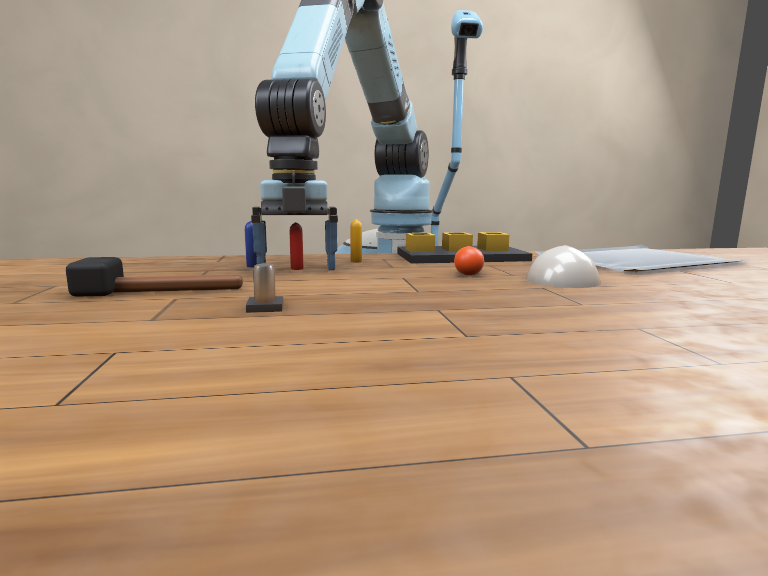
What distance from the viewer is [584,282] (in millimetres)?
614

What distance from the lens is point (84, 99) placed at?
170.4cm

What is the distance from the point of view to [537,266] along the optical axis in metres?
0.645

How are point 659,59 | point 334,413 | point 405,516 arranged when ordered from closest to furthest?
point 405,516
point 334,413
point 659,59

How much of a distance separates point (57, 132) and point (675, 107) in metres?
2.535

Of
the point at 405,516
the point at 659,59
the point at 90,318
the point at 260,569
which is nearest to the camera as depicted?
the point at 260,569

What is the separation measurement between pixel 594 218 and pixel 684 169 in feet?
1.590

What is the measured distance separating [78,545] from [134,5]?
2017 mm

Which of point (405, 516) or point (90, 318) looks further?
point (90, 318)

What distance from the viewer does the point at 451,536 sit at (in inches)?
6.87

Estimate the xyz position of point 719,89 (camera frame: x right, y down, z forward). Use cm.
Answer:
(151.0, -89.4, 210.8)

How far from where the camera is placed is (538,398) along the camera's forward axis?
0.950 ft

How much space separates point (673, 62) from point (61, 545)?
8.424 ft

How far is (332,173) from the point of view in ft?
6.248

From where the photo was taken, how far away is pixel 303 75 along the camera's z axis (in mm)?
668

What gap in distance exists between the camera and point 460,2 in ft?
6.065

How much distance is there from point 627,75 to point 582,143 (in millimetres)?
339

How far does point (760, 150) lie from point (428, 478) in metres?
2.387

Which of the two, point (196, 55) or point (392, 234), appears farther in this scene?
point (196, 55)

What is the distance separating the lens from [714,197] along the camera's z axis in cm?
221.9

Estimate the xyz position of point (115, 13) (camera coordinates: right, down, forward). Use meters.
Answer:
(-0.954, -0.976, 1.664)

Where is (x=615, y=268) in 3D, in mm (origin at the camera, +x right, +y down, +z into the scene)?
(369, -31, 746)
